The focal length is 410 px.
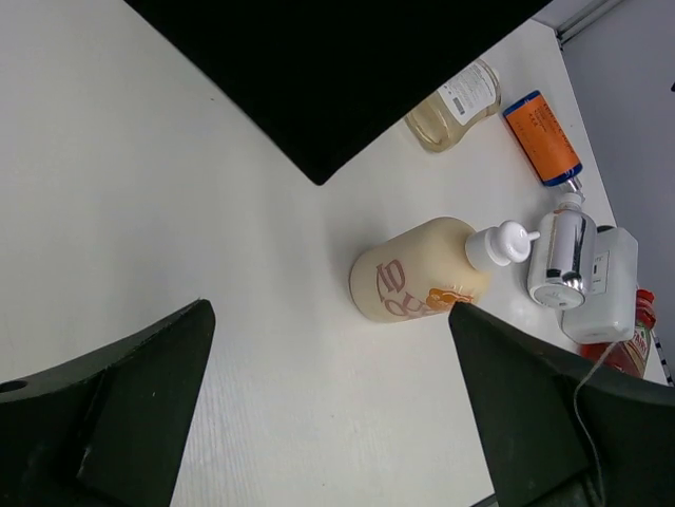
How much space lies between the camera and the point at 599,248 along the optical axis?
58.6cm

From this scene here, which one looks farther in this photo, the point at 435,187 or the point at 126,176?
the point at 435,187

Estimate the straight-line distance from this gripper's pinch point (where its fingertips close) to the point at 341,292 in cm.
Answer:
24.8

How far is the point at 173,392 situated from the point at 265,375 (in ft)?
0.78

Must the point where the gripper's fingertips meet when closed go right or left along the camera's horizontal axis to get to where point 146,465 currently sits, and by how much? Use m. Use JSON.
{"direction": "left", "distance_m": 0.043}

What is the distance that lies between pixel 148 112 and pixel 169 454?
0.32 meters

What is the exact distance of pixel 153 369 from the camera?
99 mm

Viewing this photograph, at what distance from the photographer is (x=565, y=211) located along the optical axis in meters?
0.55

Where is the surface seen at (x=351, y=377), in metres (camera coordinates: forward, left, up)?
(0.379, -0.012, -0.111)

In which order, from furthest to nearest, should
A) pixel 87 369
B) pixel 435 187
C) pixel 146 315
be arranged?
pixel 435 187 → pixel 146 315 → pixel 87 369

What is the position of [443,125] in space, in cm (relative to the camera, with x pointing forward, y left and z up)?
(48.2, -12.3, 15.5)

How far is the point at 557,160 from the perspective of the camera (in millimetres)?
592

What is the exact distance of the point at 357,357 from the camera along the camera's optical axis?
1.269 ft

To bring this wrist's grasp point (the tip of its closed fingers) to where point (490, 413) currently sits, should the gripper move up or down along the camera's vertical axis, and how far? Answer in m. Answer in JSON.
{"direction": "down", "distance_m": 0.024}

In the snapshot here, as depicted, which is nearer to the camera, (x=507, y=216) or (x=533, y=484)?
(x=533, y=484)

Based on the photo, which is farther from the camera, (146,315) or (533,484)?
(146,315)

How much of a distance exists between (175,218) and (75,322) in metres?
0.10

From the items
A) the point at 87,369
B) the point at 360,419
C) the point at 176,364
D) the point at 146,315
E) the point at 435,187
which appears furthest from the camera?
the point at 435,187

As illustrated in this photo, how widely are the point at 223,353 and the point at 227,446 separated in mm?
69

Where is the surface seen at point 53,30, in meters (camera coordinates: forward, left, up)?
(0.322, 0.226, 0.180)

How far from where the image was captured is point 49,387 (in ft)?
0.23

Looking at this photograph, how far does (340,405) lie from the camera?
1.199 ft

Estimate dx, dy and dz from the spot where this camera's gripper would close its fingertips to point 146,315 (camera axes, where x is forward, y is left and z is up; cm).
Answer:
(15.5, 14.2, -2.4)

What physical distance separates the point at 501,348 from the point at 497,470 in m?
0.03

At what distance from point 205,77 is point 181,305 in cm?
21.4

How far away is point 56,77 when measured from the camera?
315 mm

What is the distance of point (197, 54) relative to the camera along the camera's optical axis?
1.210 ft
